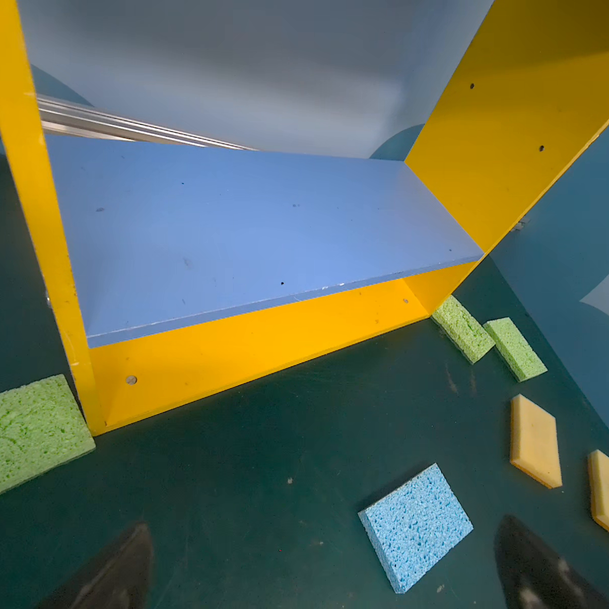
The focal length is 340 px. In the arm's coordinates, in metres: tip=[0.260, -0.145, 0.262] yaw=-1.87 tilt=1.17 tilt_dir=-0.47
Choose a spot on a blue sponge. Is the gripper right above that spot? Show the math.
Blue sponge: pixel (415, 527)
Going straight down, the gripper lands at: (200, 595)
Error right in the image ≈ 0.208 m
Error up in the image ≈ 0.057 m
Image right, in the arm's axes = (cos(yaw), sin(yaw)) = (cos(-1.87), sin(-1.87)) = (-0.295, -0.956)
Image up, in the arm's axes = (-sin(yaw), cos(yaw)) = (0.956, -0.295)
Move = error right × image right + error up × image up = 0.208 × (-0.295, -0.956) + 0.057 × (0.956, -0.295) = (-0.007, -0.216) m
Goal = tip + move = (0.260, -0.145) + (-0.007, -0.216) = (0.253, -0.361) m
Length of the move = √((-0.007)² + (-0.216)²) = 0.216 m
Lined up (within 0.02 m)? 0.216 ≥ 0.02, so no
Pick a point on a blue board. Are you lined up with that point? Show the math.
Blue board: pixel (244, 232)
Going straight down, the gripper lands at: (200, 595)
Error right in the image ≈ -0.029 m (measured parallel to the ground, though from here the point appears right of the landing spot)
Error up in the image ≈ 0.241 m
Image right, in the arm's axes = (cos(yaw), sin(yaw)) = (cos(-1.87), sin(-1.87)) = (-0.295, -0.956)
Image up, in the arm's axes = (-sin(yaw), cos(yaw)) = (0.956, -0.295)
Move = error right × image right + error up × image up = -0.029 × (-0.295, -0.956) + 0.241 × (0.956, -0.295) = (0.239, -0.043) m
Goal = tip + move = (0.260, -0.145) + (0.239, -0.043) = (0.499, -0.188) m
Length of the move = √(0.239² + (-0.043)²) = 0.243 m
Lined up (within 0.02 m)? 0.243 ≥ 0.02, so no
